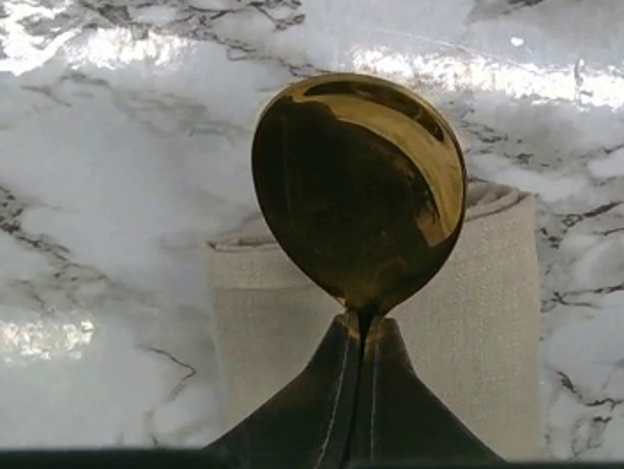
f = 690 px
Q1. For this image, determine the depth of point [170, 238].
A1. 7.7 inches.

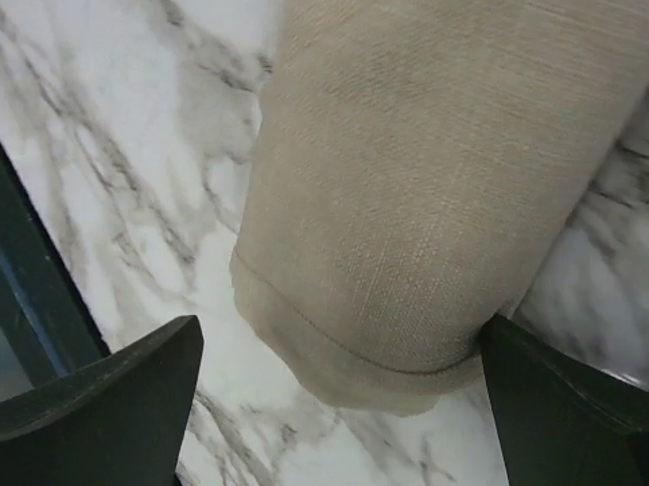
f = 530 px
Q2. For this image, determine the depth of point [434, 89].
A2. 4.2 inches.

